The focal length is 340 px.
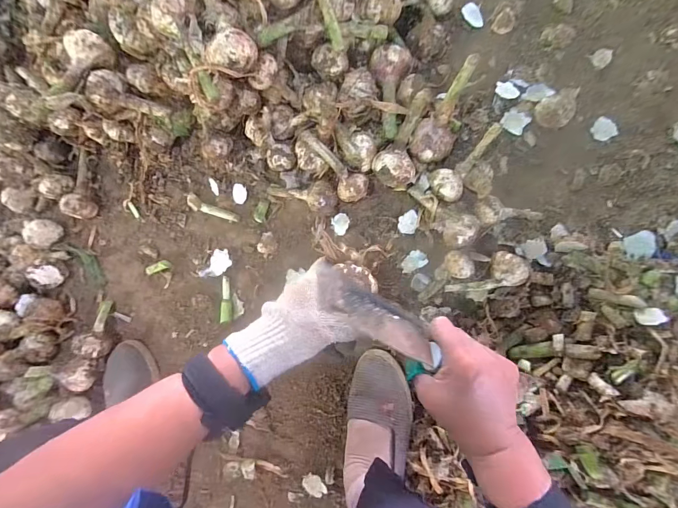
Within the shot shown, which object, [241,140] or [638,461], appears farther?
[241,140]

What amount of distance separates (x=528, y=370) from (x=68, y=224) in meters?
0.793

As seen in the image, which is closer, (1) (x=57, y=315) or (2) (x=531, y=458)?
(2) (x=531, y=458)

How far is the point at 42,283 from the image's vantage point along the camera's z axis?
23.26 inches

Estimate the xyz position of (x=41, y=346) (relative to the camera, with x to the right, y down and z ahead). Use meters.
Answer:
(-0.517, 0.160, 0.598)

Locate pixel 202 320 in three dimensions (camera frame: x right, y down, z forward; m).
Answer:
(-0.238, 0.115, 0.601)

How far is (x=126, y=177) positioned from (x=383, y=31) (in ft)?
1.622

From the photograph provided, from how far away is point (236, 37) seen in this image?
41.5cm

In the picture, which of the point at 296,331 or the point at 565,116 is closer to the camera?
the point at 296,331

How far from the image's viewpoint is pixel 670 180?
1.538 ft

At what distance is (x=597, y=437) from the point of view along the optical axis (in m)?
0.403

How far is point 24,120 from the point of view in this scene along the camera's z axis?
0.582 metres

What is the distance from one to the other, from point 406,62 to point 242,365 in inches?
17.95

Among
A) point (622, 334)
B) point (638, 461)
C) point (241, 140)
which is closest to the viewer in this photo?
point (638, 461)

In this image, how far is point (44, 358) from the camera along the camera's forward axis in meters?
0.605

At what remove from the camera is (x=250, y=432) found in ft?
1.846

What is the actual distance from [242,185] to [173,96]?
16.5 centimetres

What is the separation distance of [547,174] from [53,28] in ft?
2.519

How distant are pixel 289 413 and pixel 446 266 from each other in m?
0.340

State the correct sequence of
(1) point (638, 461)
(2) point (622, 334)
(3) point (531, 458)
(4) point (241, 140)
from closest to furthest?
(3) point (531, 458) → (1) point (638, 461) → (2) point (622, 334) → (4) point (241, 140)

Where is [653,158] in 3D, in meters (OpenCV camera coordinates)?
(0.436, -0.133, 0.477)

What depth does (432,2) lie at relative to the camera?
0.505m

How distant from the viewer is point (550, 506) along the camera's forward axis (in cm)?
26.5
